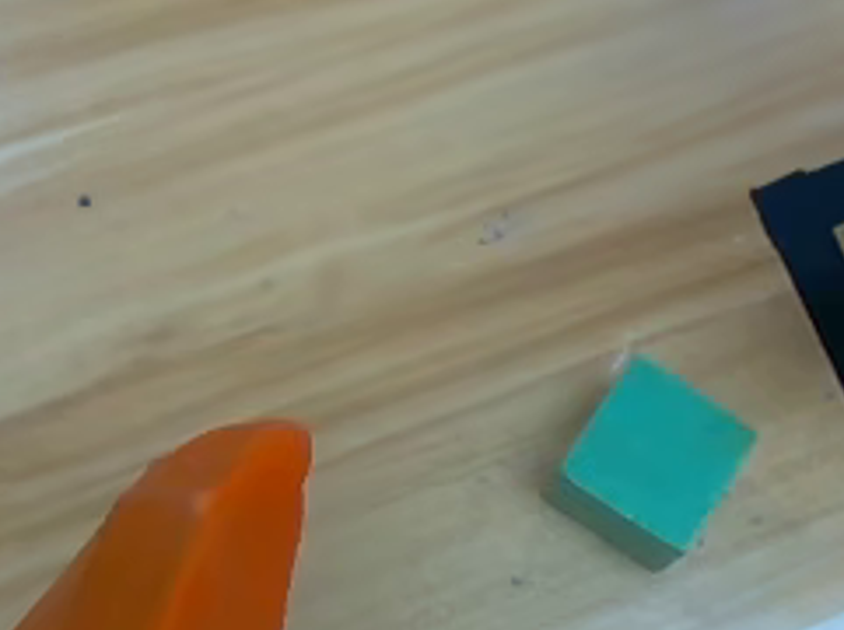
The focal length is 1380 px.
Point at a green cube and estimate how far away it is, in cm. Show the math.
Position in the image: (656, 463)
Opposite edges: (601, 538), (700, 390)
Size in pixels = √((700 - 601)² + (538 - 390)²) = 178 px
Real size ≈ 4.9 cm
Depth = focal length × real size / size in pixels = 1380 × 4.9 / 178 = 38.0 cm
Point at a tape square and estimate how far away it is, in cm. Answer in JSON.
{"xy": [838, 302], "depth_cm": 42.8}
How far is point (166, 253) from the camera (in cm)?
40.1
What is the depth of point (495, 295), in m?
0.412
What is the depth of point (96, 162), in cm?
40.4
